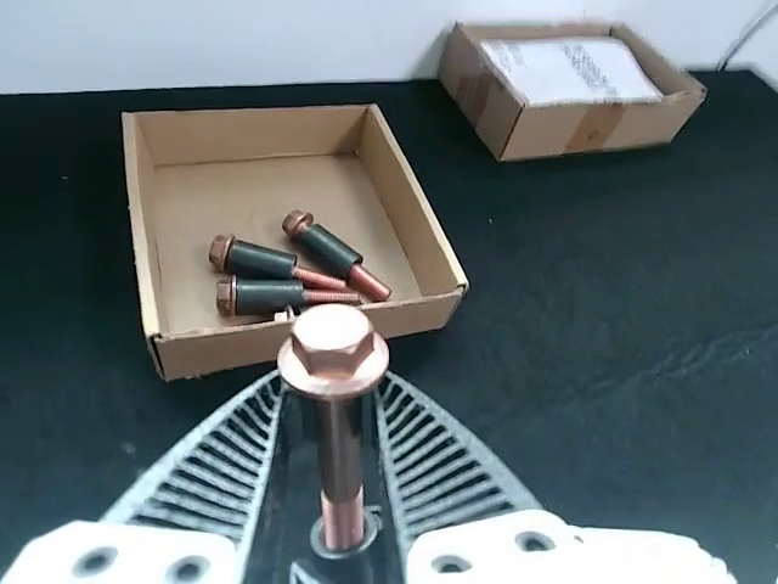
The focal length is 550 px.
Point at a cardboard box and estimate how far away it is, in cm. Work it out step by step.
Location: (517, 130)
Opposite edges: (449, 91), (705, 91)
Span in the image = 705 - 449 = 256 px
Physical span: about 20.5 cm
Distance = focal length * physical span / span in the image = 550 * 20.5 / 256 = 44.0 cm
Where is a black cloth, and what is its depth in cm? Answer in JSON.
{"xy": [605, 352], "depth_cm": 33.5}
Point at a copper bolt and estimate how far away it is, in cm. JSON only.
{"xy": [333, 359], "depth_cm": 10.8}
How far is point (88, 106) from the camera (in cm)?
37.6
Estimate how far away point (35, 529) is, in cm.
21.7
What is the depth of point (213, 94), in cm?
41.0
